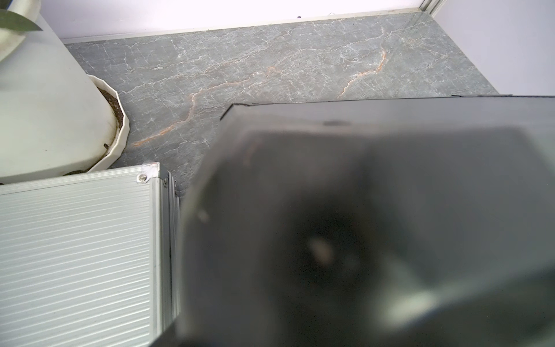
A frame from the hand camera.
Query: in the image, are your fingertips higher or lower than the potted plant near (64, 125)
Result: lower
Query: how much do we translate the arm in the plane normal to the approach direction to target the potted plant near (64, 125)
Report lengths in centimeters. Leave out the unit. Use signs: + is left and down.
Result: (20.3, -4.1)
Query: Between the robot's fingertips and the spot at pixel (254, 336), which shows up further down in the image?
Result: the spot at pixel (254, 336)
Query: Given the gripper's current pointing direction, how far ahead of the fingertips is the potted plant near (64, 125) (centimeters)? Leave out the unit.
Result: 11.9
